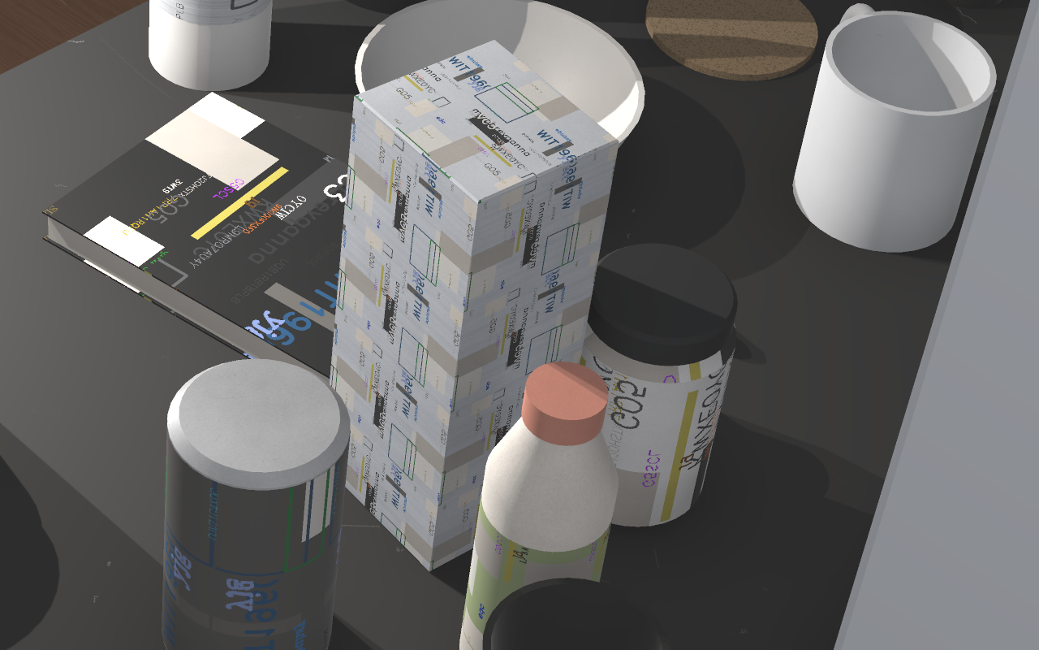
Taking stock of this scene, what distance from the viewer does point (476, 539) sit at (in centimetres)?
94.9

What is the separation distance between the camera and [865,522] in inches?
42.25

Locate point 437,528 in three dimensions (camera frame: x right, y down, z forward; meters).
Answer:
(-0.033, 0.081, 1.007)

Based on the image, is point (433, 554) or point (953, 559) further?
point (433, 554)

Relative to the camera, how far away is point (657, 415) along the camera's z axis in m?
1.004

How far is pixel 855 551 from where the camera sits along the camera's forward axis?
41.73 inches

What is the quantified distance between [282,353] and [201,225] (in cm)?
8.7

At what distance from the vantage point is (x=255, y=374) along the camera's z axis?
3.026 feet

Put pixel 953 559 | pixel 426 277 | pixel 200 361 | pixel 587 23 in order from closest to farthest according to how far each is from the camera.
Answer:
pixel 953 559 < pixel 426 277 < pixel 200 361 < pixel 587 23

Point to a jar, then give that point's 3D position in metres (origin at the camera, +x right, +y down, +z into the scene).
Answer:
(660, 372), at (0.055, 0.019, 0.992)

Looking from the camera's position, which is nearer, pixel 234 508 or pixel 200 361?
pixel 234 508

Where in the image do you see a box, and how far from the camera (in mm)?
[459,279], 921 mm

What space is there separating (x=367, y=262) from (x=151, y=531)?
15.2cm

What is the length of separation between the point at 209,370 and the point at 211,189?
0.253 meters

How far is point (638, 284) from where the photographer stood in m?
1.003

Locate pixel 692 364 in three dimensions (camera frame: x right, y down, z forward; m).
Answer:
(0.068, 0.016, 0.995)

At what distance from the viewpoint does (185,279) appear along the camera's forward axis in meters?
1.113

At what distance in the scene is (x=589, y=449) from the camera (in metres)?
0.908

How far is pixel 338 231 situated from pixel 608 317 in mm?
203
